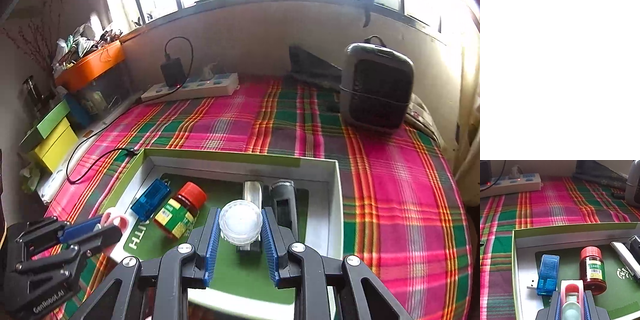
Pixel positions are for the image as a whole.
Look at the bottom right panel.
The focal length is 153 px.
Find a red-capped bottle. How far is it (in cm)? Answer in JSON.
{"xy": [592, 270], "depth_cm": 16.9}
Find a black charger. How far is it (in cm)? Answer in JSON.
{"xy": [483, 171], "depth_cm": 29.7}
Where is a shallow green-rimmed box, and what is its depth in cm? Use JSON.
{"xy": [521, 276], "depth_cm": 18.8}
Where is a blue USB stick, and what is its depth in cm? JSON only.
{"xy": [548, 275], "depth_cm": 17.6}
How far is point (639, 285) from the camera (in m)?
0.20
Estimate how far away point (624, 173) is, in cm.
47.7
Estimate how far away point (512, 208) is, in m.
0.29
